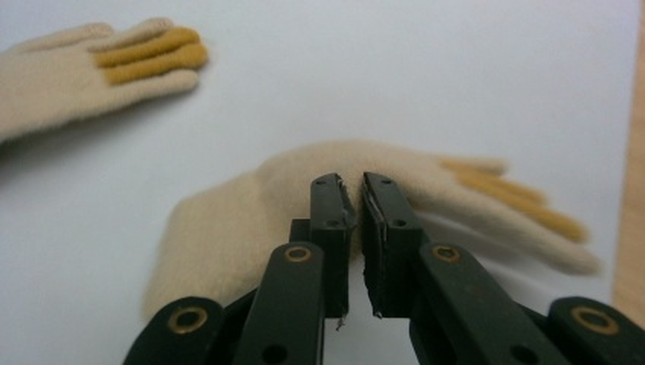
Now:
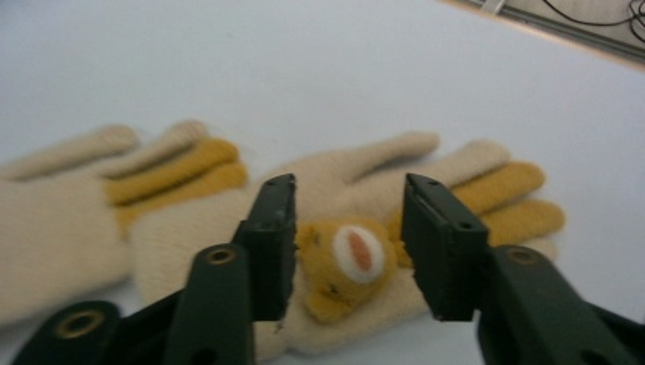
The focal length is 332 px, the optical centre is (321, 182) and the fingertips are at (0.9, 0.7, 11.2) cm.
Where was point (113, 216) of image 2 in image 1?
[100, 72]
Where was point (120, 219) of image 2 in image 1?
[106, 75]
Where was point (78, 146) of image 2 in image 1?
[68, 34]
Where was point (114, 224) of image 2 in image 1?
[101, 76]
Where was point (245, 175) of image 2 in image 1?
[205, 52]
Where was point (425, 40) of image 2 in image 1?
out of view
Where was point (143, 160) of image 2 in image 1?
[122, 40]
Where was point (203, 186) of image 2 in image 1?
[172, 57]
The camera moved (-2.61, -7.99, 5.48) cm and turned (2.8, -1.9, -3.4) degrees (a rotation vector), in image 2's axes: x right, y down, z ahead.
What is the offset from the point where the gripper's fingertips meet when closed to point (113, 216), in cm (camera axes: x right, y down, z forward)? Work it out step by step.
In image 1: (100, 72)
Lens distortion: small
Without the rotation = (100, 72) rotated by (-2.8, 1.9, 3.4) degrees = (125, 80)
Disparity in y = 80 − 216 = -136 px
Pixels from centre = 80 − 182 = -102 px
Depth = (focal length × move down − pixels from centre × move ahead) / disparity = (332 × (-7.99) − (-102) × 5.48) / (-136) = (-2652.68 − (-558.96)) / (-136) = -2093.72 / (-136) = 15.4 cm
Right of the camera ≈ -9.8 cm
Down from the camera ≈ 1.6 cm
From the fingertips = (right, down, depth) − fingertips = (-9.8, 1.6, 15.4) − (0.9, 0.7, 11.2) = (-10.7, 0.9, 4.2) cm
Between the fingers? no
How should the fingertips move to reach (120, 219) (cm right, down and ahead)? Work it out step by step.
In image 1: (106, 75)
Lens distortion: small
Without the rotation = (106, 75) rotated by (-2.8, 1.9, 3.4) degrees = (130, 83)
Disparity in y = 83 − 219 = -136 px
Pixels from centre = 83 − 182 = -99 px
Depth = (focal length × move down − pixels from centre × move ahead) / disparity = (332 × (-7.99) − (-99) × 5.48) / (-136) = (-2652.68 − (-542.52)) / (-136) = -2110.16 / (-136) = 15.5 cm
Right of the camera = (x − centre x) × depth / focal length = (120 − 321) × 15.5 / 332 = -9.4 cm
Down from the camera = (y − centre y) × depth / focal length = (219 − 182) × 15.5 / 332 = 1.7 cm
From the fingertips = (right, down, depth) − fingertips = (-9.4, 1.7, 15.5) − (0.9, 0.7, 11.2) = (-10.3, 1.0, 4.3) cm
Between the fingers? no
